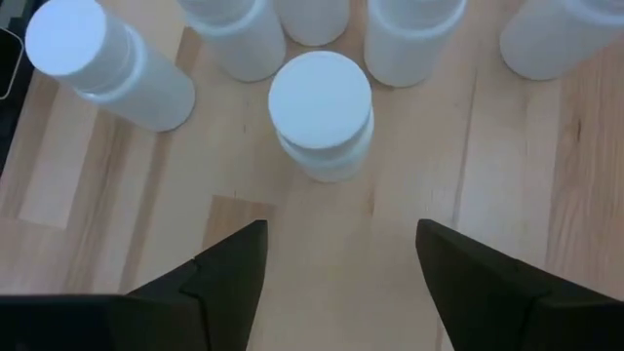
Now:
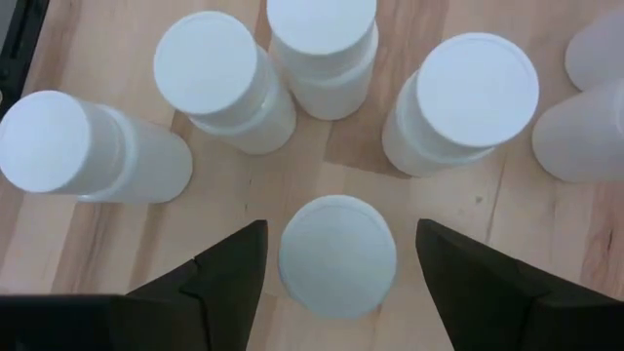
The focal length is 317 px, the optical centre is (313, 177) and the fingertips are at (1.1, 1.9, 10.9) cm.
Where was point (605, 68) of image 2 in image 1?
out of view
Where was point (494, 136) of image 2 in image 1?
out of view
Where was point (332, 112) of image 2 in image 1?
[318, 33]
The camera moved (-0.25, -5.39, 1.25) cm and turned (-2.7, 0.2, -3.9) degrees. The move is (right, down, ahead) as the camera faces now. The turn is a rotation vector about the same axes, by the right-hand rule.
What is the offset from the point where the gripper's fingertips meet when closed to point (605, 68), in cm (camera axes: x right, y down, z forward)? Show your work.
In image 1: out of view, so can't triangulate
Depth ≈ 14.3 cm
Right of the camera ≈ 13.3 cm
Down from the camera ≈ -5.0 cm
Offset = (right, down, depth) − fingertips = (13.3, -5.0, 14.3) − (1.1, 1.9, 10.9) = (12.2, -6.9, 3.4) cm
Would closing now pinch that exact spot? no
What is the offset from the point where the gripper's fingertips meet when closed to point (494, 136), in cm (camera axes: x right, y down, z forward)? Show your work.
In image 1: out of view, so can't triangulate
Depth ≈ 9.2 cm
Right of the camera = (x − centre x) × depth ÷ focal length = (494 − 313) × 9.2 ÷ 317 = 5.3 cm
Down from the camera = (y − centre y) × depth ÷ focal length = (136 − 177) × 9.2 ÷ 317 = -1.2 cm
Offset = (right, down, depth) − fingertips = (5.3, -1.2, 9.2) − (1.1, 1.9, 10.9) = (4.2, -3.1, -1.7) cm
Would closing now pinch that exact spot? no
